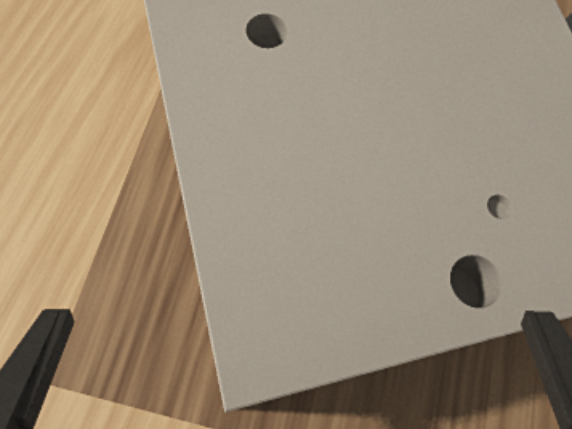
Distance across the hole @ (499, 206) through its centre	0.7 centimetres
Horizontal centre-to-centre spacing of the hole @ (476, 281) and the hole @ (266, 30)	9.8 centimetres
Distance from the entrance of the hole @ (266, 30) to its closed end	1.3 centimetres
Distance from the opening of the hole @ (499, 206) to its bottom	0.4 centimetres
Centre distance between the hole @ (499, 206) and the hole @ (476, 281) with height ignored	2.4 centimetres
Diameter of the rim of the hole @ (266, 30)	1.3 centimetres
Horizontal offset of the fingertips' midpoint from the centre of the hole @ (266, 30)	9.0 centimetres
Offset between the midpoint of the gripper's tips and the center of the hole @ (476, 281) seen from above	5.2 centimetres
